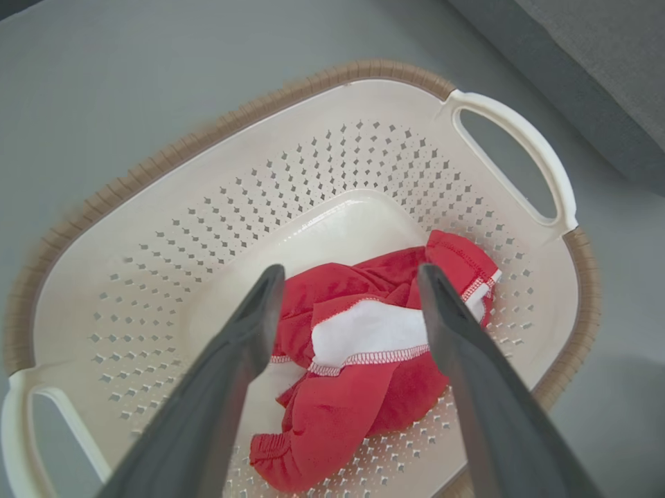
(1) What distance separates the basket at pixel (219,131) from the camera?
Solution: ~8.1 inches.
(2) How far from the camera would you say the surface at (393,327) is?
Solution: ~8.5 inches.
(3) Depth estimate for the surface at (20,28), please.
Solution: ~14.5 inches.
